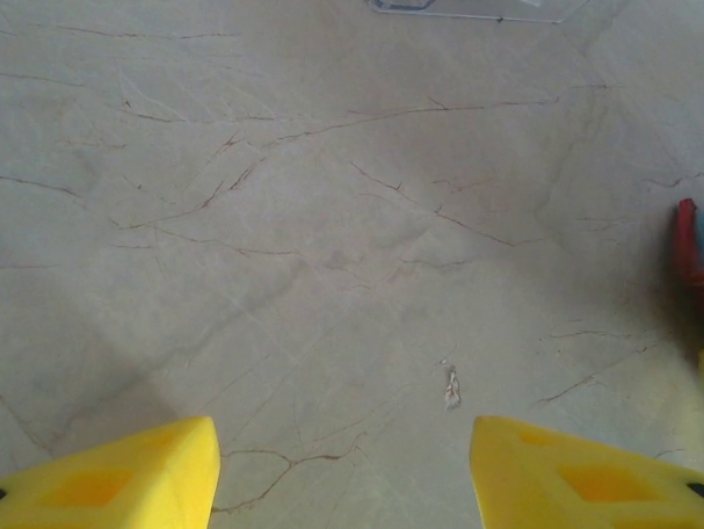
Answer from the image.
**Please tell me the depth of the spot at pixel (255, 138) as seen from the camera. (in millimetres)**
approximately 120 millimetres

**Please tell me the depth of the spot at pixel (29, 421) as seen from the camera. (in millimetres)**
approximately 83 millimetres

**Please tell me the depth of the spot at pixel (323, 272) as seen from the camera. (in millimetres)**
approximately 119 millimetres

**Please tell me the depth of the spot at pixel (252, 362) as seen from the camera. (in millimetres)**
approximately 104 millimetres

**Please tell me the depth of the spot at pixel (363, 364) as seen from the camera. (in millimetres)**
approximately 117 millimetres

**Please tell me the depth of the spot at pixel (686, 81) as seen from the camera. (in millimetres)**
approximately 239 millimetres

